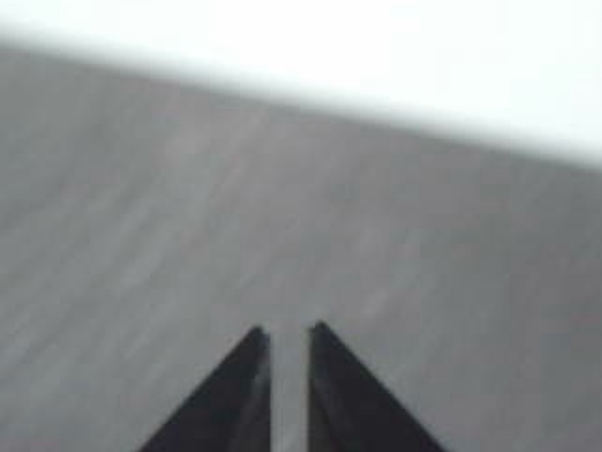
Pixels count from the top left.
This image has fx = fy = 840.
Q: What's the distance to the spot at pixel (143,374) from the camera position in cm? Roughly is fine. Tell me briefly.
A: About 50 cm.
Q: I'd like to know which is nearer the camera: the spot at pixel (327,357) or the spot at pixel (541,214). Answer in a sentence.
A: I'd say the spot at pixel (327,357).
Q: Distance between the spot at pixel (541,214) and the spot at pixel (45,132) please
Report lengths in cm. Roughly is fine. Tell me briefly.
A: Estimated: 42 cm.
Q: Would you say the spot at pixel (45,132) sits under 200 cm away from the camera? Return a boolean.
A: true
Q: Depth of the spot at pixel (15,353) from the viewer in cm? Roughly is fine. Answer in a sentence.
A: The spot at pixel (15,353) sits about 50 cm away.
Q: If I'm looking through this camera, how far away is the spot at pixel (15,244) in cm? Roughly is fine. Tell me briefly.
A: 58 cm from the camera.
